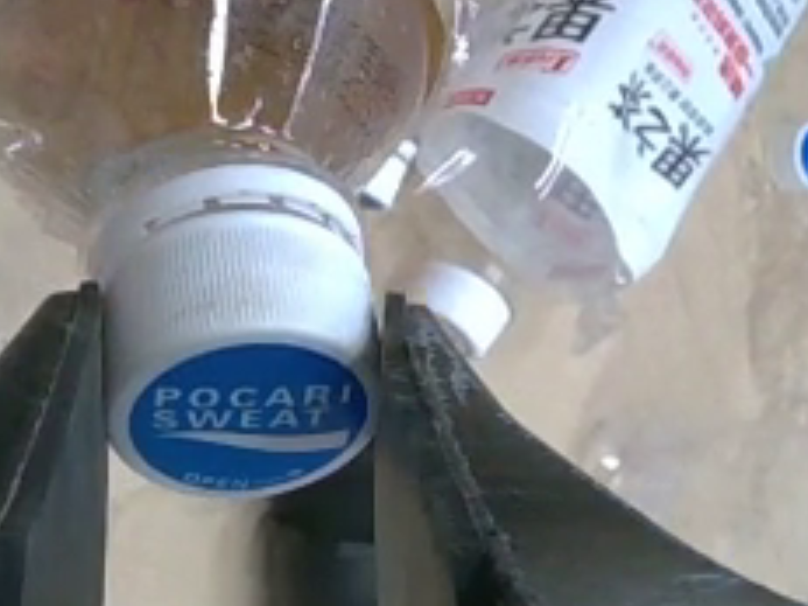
- the white cap seen at (236, 278) - width: 27 mm
- measured distance the blue label seen at (243, 418) to the white cap seen at (236, 278): 15 mm
- camera-to-white cap seen at (236, 278) distance: 135 mm
